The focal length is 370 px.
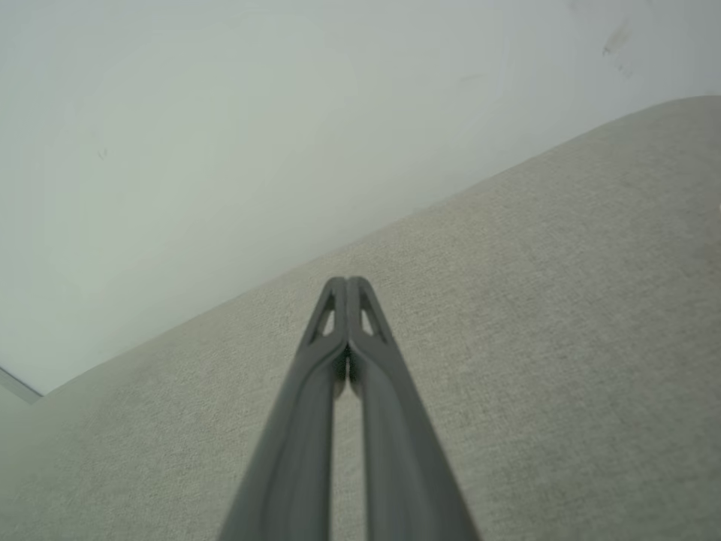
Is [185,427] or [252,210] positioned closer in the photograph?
[185,427]

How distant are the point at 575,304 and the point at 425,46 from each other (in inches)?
17.01

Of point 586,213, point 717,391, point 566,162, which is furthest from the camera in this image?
point 566,162

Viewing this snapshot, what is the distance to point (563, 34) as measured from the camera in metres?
0.50

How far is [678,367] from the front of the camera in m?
0.17

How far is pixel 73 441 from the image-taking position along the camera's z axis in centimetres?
37.7

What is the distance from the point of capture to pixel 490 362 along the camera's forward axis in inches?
8.60

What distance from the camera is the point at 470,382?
0.705ft

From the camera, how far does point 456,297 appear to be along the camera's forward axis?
0.27 meters

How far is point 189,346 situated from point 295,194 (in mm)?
297

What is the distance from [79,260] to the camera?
2.174 feet

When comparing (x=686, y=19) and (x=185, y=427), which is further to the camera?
(x=686, y=19)

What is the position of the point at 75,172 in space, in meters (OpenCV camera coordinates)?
(-0.471, -0.162, 0.574)

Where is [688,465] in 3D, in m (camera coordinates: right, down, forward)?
(0.130, 0.077, 0.146)

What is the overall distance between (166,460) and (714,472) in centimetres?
33.0

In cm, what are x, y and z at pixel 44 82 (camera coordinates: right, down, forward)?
(-46.9, -28.0, 50.3)

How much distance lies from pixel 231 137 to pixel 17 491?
51.0cm

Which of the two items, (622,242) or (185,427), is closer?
(622,242)

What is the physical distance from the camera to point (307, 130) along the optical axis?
21.79 inches

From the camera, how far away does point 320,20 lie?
48.2 centimetres

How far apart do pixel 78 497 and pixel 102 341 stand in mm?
588

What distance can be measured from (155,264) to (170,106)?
29.3cm

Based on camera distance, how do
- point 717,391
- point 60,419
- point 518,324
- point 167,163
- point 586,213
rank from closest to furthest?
point 717,391, point 518,324, point 586,213, point 60,419, point 167,163
